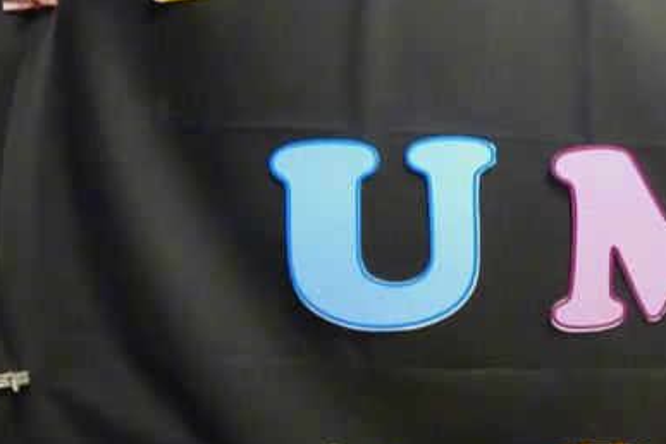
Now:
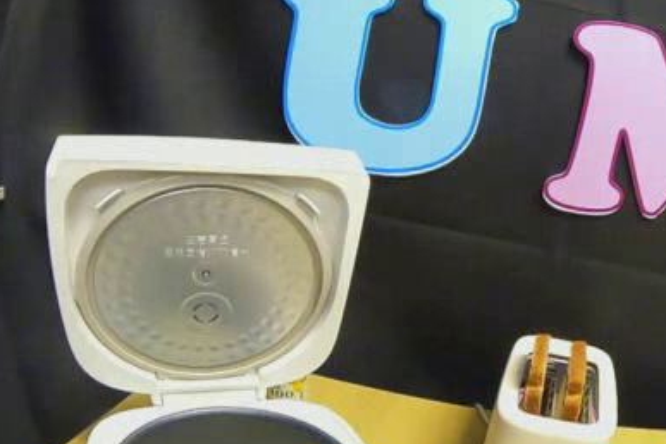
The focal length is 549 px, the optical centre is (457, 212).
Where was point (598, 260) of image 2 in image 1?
[614, 368]
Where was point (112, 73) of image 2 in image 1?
[116, 258]
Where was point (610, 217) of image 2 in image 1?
[617, 328]
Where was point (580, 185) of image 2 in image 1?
[584, 305]
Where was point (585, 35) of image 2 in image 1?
[562, 164]
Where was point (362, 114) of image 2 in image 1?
[368, 277]
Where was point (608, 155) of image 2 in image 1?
[604, 273]
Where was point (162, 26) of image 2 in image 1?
[158, 204]
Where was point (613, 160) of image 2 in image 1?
[610, 276]
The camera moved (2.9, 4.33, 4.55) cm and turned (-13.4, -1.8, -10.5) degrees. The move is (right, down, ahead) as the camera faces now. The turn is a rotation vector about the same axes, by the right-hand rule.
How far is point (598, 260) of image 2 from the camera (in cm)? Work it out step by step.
Same point in image 1: (614, 368)
Lens distortion: too large to triangulate
Depth by eye ≈ 75.3 cm
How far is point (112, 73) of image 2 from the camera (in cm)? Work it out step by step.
Same point in image 1: (116, 258)
Lens distortion: too large to triangulate
Depth by eye ≈ 69.7 cm
